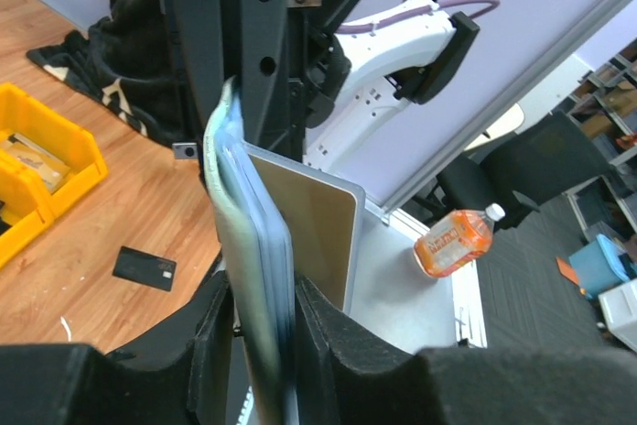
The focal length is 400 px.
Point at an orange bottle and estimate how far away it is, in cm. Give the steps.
Location: (456, 242)
Opposite edges: (418, 262), (504, 211)
Size in pixels = √((504 - 418)² + (262 - 211)²) = 100 px
Physical size ≈ 20.3 cm
Depth = focal length · physical size / size in pixels = 400 · 20.3 / 100 = 81.2 cm
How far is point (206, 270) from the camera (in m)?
0.625
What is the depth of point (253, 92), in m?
0.178
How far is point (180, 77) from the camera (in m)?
0.210
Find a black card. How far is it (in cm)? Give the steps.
Location: (143, 267)
Opposite edges: (116, 260), (173, 277)
Size in pixels = √((173 - 116)² + (277 - 260)²) = 59 px
Physical size ≈ 8.5 cm
Depth = focal length · physical size / size in pixels = 400 · 8.5 / 59 = 57.6 cm
